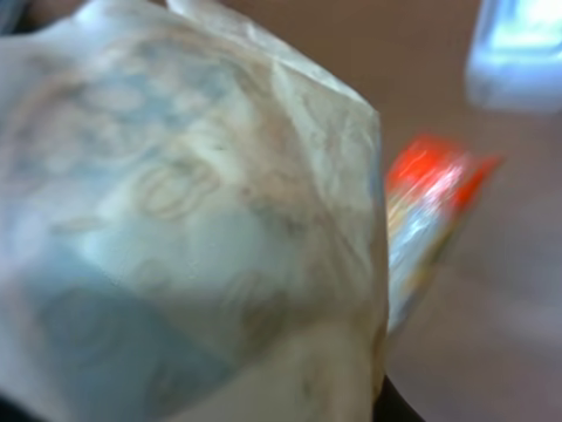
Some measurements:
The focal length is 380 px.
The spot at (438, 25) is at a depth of 17.6 in.
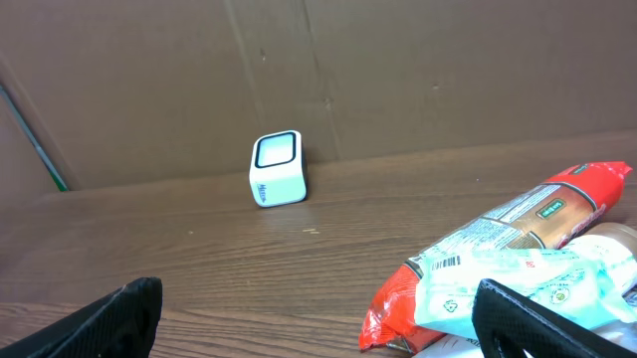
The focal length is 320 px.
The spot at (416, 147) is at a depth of 23.9 in.
